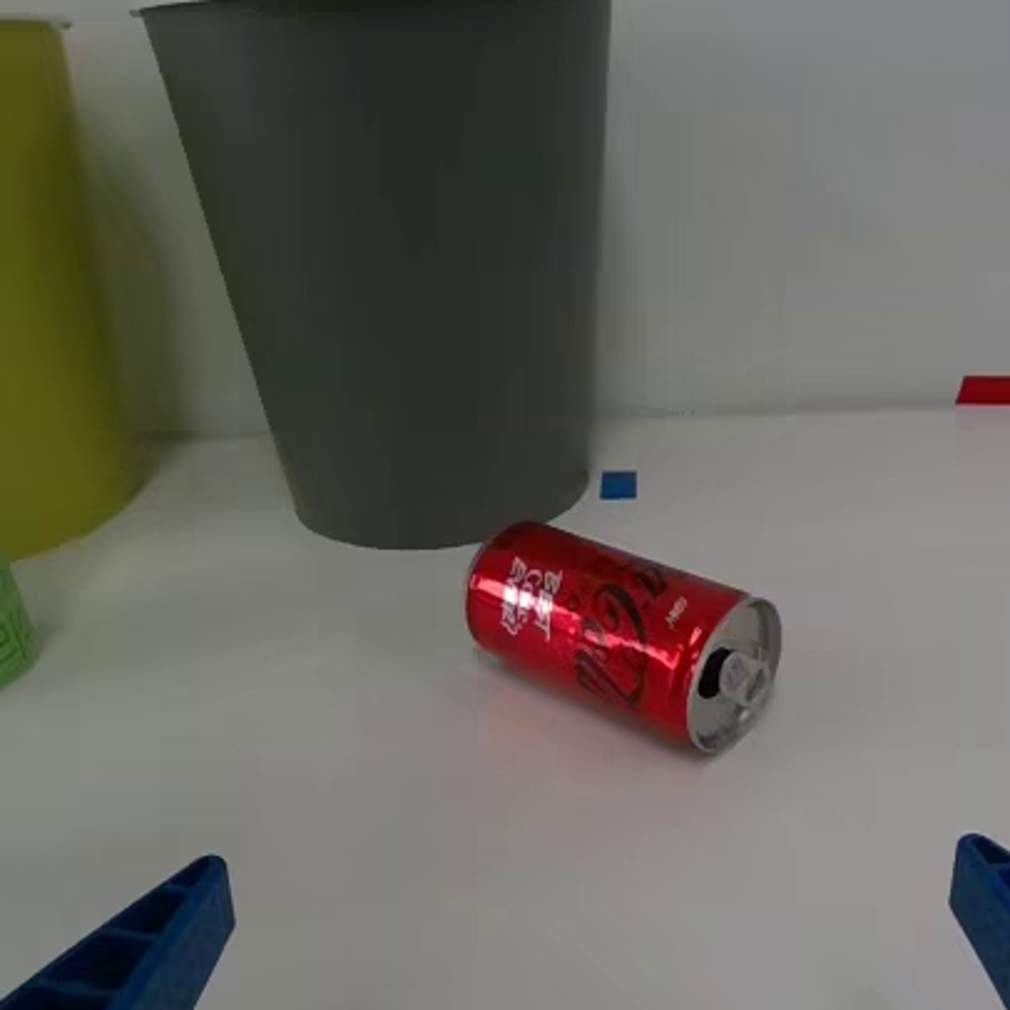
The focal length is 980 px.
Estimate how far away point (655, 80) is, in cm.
51.8
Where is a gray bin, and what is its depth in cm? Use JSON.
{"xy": [399, 257], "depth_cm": 39.1}
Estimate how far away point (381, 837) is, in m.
0.292
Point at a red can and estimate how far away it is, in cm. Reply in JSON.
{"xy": [620, 633], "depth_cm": 31.3}
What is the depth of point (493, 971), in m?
0.247
